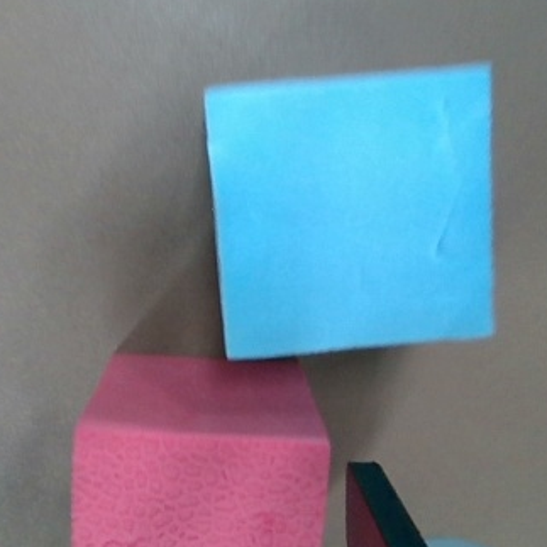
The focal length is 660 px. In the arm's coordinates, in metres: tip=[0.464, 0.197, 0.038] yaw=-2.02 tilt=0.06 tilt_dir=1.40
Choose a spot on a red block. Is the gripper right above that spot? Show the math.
Red block: at (197, 508)
Going straight down, the gripper lands at: (153, 476)
Offset right in the image ~ 0.012 m
Offset up in the image ~ -0.003 m
Image right, in the arm's axes = (cos(yaw), sin(yaw)) = (cos(-2.02), sin(-2.02)) = (-0.434, -0.901)
Image up, in the arm's axes = (-sin(yaw), cos(yaw)) = (0.901, -0.434)
Move = offset right * image right + offset up * image up = 0.012 * (-0.434, -0.901) + (-0.003) * (0.901, -0.434) = (-0.008, -0.010) m
Goal = tip + move = (0.464, 0.197) + (-0.008, -0.010) = (0.456, 0.187) m
Distance to move = sqrt((-0.008)**2 + (-0.010)**2) = 0.013 m
Lined up (within 0.02 m)? 0.013 < 0.02, so yes
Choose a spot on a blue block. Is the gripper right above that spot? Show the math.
Blue block: at (349, 210)
Going straight down, the gripper lands at: (153, 476)
Offset right in the image ~ 0.045 m
Offset up in the image ~ 0.067 m
Image right, in the arm's axes = (cos(yaw), sin(yaw)) = (cos(-2.02), sin(-2.02)) = (-0.434, -0.901)
Image up, in the arm's axes = (-sin(yaw), cos(yaw)) = (0.901, -0.434)
Move = offset right * image right + offset up * image up = 0.045 * (-0.434, -0.901) + 0.067 * (0.901, -0.434) = (0.041, -0.070) m
Goal = tip + move = (0.464, 0.197) + (0.041, -0.070) = (0.505, 0.127) m
Distance to move = sqrt(0.041**2 + (-0.070)**2) = 0.081 m
Lined up (within 0.02 m)? 0.081 >= 0.02, so no
